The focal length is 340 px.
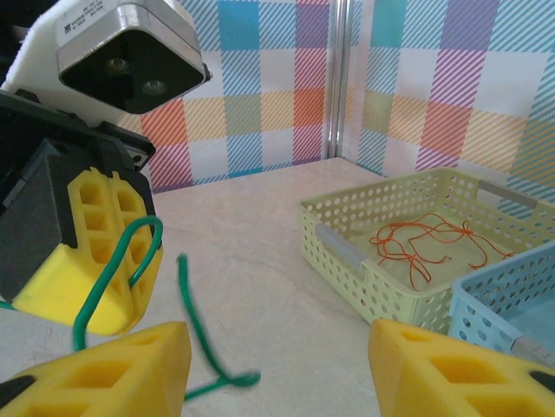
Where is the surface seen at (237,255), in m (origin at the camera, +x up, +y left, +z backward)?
(-0.064, 0.051, -0.476)

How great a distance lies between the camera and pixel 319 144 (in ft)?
2.918

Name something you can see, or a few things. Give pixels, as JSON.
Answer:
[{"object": "green cable", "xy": [201, 335]}]

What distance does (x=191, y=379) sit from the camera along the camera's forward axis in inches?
12.05

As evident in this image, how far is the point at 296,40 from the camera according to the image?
742 millimetres

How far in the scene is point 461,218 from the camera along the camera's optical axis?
531 millimetres

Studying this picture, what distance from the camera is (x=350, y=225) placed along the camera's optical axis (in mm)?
497

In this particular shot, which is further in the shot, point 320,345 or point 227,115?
point 227,115

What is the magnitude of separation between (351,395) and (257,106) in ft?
2.037

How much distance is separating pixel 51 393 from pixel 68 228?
0.074m

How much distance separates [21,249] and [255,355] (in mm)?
252

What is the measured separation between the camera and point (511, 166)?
52.8cm

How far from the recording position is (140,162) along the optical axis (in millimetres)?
197

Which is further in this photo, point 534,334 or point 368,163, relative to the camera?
point 368,163

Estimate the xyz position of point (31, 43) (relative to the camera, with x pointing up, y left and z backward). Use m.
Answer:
(0.062, 0.091, -0.126)

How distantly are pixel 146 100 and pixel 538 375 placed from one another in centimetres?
15.3

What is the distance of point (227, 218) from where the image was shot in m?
0.574

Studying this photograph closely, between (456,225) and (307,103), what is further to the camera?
(307,103)
